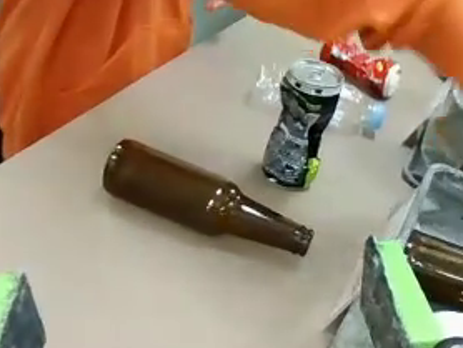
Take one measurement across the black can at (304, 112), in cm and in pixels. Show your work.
Actual span ≈ 13.4 cm
Opposite edges: (286, 187), (317, 61)
Span in pixels = √((317 - 286)² + (187 - 61)²) = 130 px
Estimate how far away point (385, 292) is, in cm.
11.7
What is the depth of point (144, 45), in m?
0.798
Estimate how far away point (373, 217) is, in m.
0.605
